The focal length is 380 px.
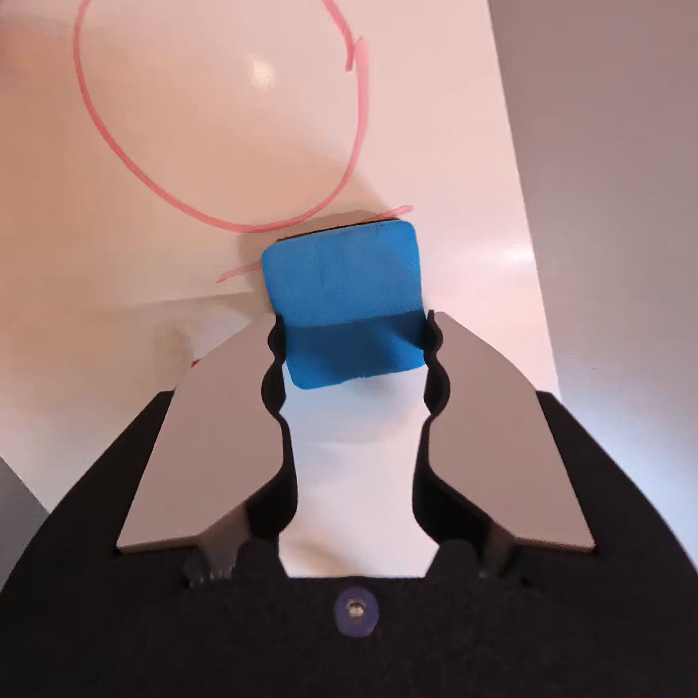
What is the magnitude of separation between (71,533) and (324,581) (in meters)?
0.043

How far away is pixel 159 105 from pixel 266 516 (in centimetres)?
12.8

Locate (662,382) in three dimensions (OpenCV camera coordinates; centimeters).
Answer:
(13.7, 1.5, 16.5)

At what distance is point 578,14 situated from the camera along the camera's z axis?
0.117 m

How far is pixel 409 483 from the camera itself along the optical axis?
179 millimetres

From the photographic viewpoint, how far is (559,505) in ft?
0.217

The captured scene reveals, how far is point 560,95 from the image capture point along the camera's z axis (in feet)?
0.409

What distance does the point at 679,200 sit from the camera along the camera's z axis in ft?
0.452

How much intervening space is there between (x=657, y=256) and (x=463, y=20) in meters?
0.111

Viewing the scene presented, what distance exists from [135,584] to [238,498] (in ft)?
0.060

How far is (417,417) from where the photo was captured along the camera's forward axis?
0.546 ft

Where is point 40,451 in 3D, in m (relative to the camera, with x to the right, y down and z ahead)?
(-0.131, 0.044, 0.166)

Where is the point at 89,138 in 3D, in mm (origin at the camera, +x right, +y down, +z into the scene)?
(-84, -68, 125)

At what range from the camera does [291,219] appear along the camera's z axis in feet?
0.445

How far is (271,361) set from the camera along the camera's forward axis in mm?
102

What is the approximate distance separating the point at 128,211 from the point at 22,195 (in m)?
0.034

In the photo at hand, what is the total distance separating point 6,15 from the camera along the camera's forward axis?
112mm
